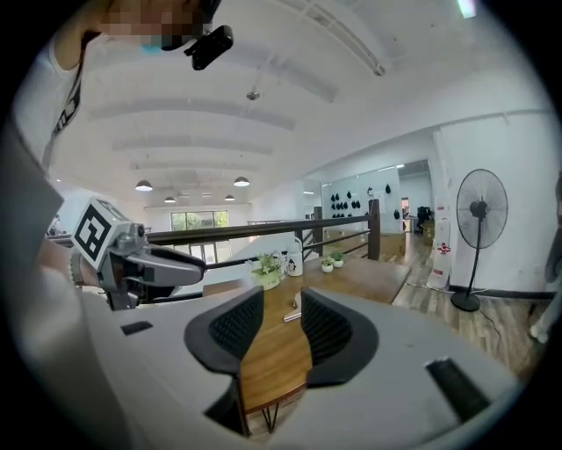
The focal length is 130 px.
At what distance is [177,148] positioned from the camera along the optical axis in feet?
10.682

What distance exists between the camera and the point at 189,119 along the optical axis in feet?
8.135

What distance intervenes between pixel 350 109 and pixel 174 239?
127.05 inches

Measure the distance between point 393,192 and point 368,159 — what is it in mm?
1149

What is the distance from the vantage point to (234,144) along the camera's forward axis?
3.774m

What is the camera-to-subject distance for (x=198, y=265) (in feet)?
0.635

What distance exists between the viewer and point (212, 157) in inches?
162.29

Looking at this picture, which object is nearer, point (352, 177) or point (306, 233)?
point (306, 233)

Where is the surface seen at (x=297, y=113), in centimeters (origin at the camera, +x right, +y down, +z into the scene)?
(40.9, -278.8, 287.6)

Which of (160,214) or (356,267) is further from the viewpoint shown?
(160,214)

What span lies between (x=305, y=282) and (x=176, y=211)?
259.61 inches

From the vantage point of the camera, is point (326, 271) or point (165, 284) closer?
point (165, 284)

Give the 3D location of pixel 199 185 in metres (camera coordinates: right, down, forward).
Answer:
(-3.761, -1.606, 5.407)

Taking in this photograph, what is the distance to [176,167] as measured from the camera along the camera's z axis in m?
3.925

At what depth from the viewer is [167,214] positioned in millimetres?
4907

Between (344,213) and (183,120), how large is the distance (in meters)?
5.650

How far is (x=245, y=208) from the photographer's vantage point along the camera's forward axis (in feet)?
19.422
